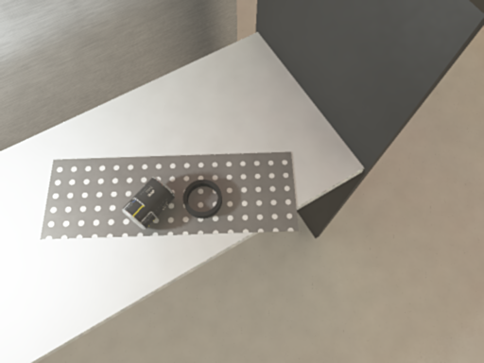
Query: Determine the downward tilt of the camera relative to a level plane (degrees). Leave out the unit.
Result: 68
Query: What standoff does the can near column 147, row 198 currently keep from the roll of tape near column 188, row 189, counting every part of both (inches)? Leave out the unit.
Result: 0.8
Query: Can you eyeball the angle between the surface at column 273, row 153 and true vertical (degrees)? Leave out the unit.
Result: 86
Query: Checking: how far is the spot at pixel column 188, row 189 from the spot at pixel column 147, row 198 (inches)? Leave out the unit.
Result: 4.2
